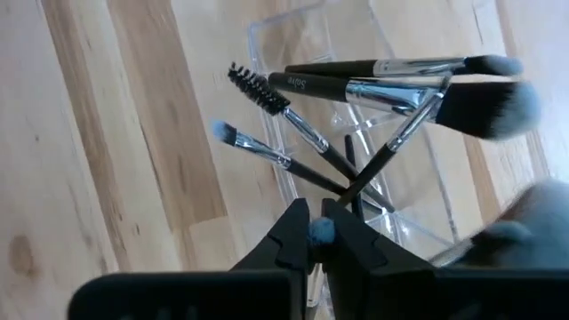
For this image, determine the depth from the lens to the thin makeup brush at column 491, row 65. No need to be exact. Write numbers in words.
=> eighty-nine millimetres
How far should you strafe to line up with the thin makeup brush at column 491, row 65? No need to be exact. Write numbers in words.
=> fifty-two millimetres right
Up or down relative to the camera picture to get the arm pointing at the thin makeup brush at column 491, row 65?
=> up
